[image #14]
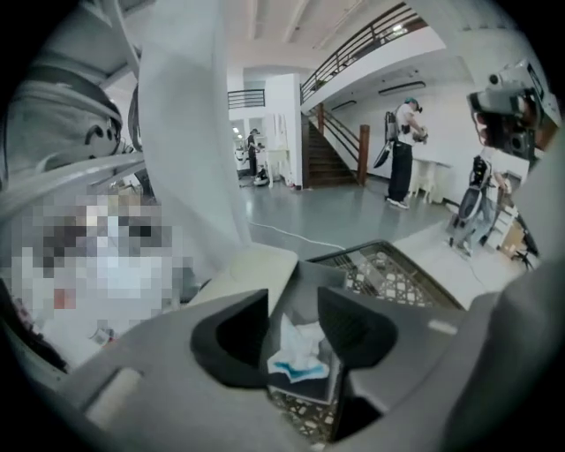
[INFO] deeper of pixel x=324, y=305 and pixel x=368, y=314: Pixel x=324, y=305
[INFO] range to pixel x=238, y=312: 0.074m
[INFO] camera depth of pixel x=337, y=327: 0.088m
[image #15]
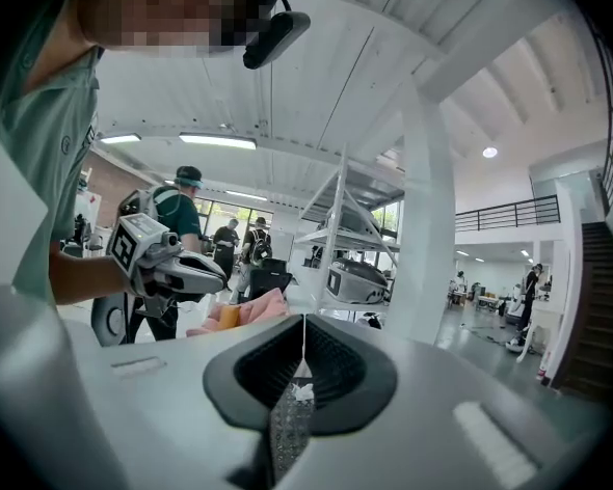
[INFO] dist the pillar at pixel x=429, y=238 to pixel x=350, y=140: 1.533m
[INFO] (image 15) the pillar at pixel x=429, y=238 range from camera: 0.654m
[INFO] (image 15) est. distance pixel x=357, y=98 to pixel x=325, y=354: 1.732m
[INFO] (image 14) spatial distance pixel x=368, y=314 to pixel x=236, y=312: 0.080m
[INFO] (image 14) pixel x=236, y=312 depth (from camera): 0.072m
